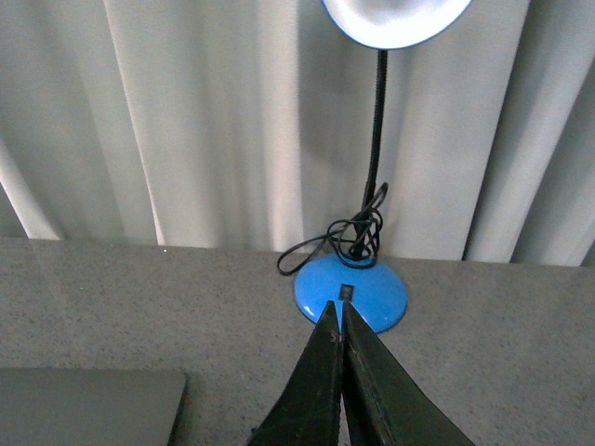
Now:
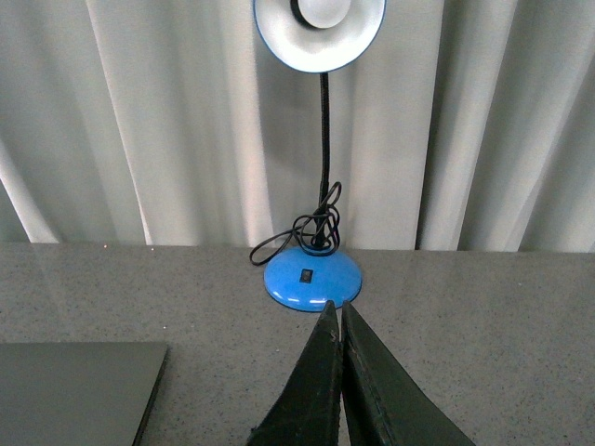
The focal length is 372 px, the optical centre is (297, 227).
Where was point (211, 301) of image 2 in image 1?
[234, 318]
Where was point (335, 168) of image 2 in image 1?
[383, 167]
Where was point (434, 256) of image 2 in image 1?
[486, 270]
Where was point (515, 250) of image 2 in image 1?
[577, 265]
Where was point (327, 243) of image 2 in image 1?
[366, 252]
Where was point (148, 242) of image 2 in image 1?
[160, 242]
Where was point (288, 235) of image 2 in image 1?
[321, 240]
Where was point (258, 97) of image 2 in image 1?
[298, 79]
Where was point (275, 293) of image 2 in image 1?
[307, 309]
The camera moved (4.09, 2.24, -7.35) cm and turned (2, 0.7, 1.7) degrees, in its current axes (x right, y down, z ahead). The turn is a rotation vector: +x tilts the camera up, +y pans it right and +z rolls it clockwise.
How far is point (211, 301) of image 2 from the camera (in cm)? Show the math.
Same point in image 1: (234, 318)
Lens distortion: small
Without the rotation = (234, 318) rotated by (-2, -0.7, -1.7) degrees = (232, 334)
Disparity in y = 334 - 301 = 33 px
Pixels from centre = 334 - 227 = 107 px
Depth = (focal length · move down - pixels from centre · move ahead) / disparity = (372 · 2.24 - 107 · (-7.35)) / 33 = (833.28 - (-786.45)) / 33 = 1619.73 / 33 = 49.1 cm
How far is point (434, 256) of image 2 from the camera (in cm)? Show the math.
Same point in image 1: (486, 270)
Lens distortion: small
Without the rotation = (486, 270) rotated by (-2, -0.7, -1.7) degrees = (483, 277)
Disparity in x = 483 - 434 = 49 px
Pixels from centre = 483 - 297 = 186 px
Depth = (focal length · move right - pixels from centre · move ahead) / disparity = (372 · 4.09 - 186 · (-7.35)) / 49 = (1521.48 - (-1367.1)) / 49 = 2888.58 / 49 = 59.0 cm
